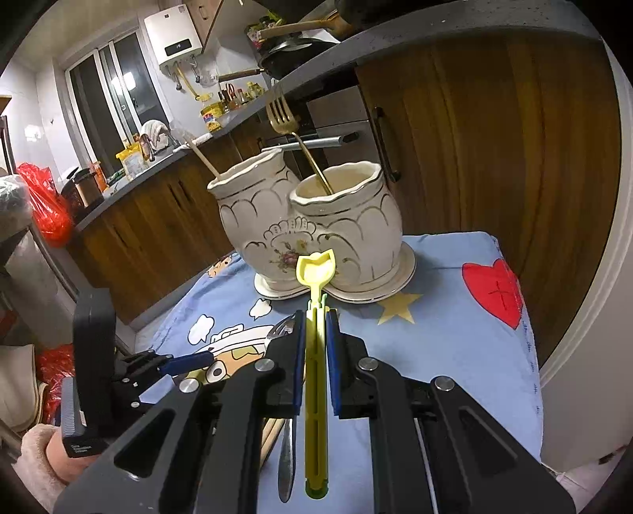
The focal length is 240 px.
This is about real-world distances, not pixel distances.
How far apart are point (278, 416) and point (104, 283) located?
159.9 cm

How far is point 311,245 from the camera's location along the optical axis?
0.653ft

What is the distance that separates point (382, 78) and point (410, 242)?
288 millimetres

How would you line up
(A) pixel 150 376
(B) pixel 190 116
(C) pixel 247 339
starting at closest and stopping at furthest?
(A) pixel 150 376
(C) pixel 247 339
(B) pixel 190 116

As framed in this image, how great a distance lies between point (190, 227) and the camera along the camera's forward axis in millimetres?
1262

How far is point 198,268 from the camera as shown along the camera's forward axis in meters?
1.379

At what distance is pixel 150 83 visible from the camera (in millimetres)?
1244

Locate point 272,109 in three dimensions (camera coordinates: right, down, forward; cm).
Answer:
(-4.8, -17.5, 24.3)

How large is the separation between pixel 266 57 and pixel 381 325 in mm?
1054

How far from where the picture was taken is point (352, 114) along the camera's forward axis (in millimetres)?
434

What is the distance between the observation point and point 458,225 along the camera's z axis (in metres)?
0.378

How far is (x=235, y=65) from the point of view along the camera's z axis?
125.1 centimetres

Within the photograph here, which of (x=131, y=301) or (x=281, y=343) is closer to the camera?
(x=281, y=343)

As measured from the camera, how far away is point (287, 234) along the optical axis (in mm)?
209

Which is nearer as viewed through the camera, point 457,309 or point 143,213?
point 457,309

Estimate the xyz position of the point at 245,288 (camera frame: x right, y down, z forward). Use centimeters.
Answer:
(-9.3, 4.0, 32.2)

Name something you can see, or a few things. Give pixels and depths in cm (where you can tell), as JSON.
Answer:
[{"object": "cream two-pot holder", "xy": [312, 221], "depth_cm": 18.7}, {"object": "gold fork", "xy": [282, 115], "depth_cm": 22.3}, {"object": "wooden stick", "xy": [203, 157]}]

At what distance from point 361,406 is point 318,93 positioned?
702mm
